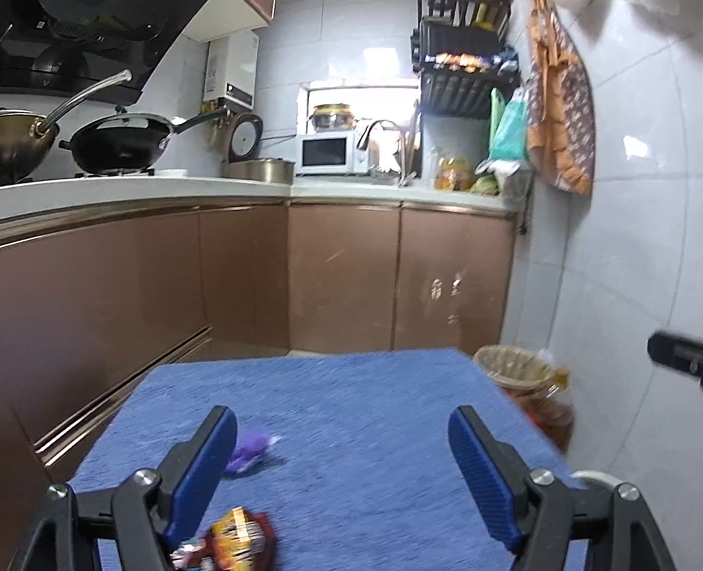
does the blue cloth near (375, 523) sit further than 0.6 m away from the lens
no

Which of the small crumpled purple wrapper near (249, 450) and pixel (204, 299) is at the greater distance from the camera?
pixel (204, 299)

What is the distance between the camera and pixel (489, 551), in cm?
approximately 20.7 cm

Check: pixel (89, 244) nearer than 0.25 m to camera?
no

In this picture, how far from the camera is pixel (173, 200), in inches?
approximately 25.3 in

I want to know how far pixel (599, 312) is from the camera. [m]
approximately 0.731 m

